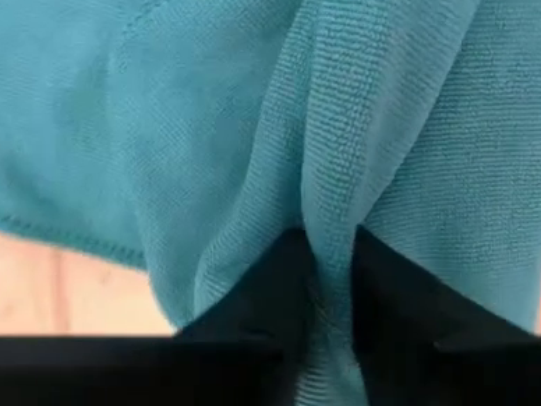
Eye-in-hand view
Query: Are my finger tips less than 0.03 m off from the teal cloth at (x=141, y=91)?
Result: no
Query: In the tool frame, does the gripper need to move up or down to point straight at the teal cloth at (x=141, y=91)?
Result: up
